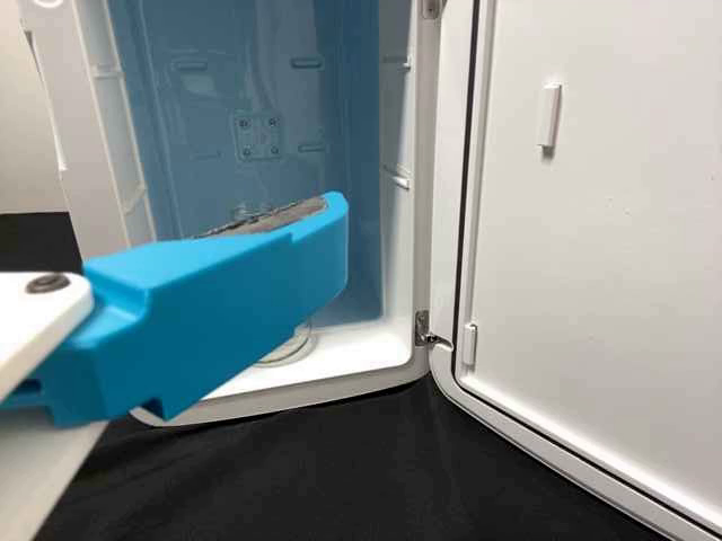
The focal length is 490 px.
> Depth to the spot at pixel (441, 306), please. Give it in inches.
15.5 inches
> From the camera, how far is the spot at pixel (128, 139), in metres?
0.368 metres
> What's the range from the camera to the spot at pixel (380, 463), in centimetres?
36.4 centimetres
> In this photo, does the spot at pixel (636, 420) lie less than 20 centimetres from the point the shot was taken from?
No
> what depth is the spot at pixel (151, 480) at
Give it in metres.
0.365 metres
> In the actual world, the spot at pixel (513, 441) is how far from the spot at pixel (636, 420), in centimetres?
9.7 centimetres
